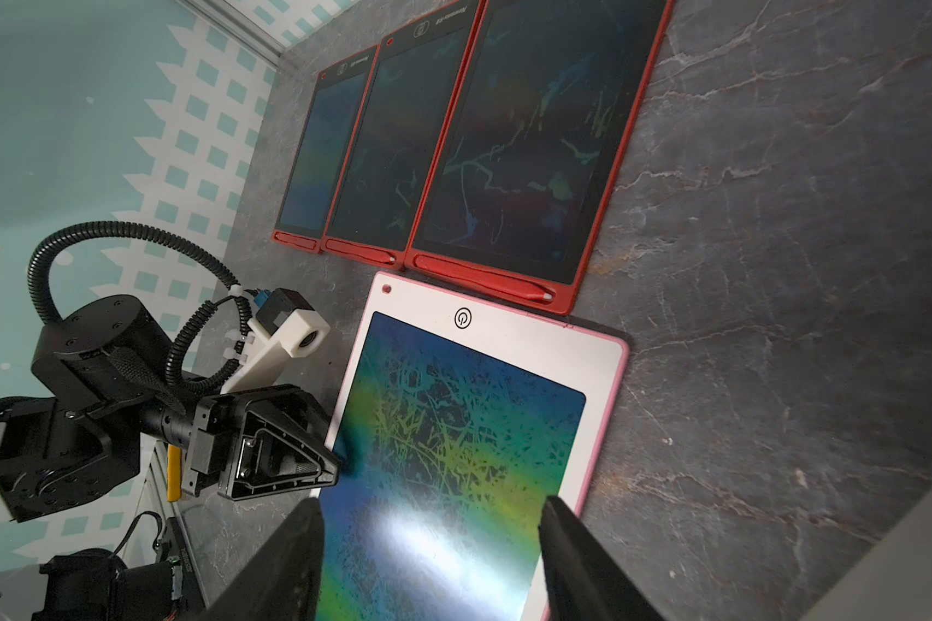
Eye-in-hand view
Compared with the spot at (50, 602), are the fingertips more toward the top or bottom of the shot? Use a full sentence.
The fingertips are closer to the top edge than the spot at (50, 602).

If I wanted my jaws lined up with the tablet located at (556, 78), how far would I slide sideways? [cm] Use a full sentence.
The horizontal offset in the image from the tool tip to the tablet located at (556, 78) is 7.6 centimeters to the right.

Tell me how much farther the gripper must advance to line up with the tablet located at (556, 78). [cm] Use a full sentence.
Looking down the gripper's axis, the fingertips are behind the tablet located at (556, 78) by 20.9 centimeters.

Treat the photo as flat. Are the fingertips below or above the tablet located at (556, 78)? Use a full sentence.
In the photo, the fingertips are below the tablet located at (556, 78).

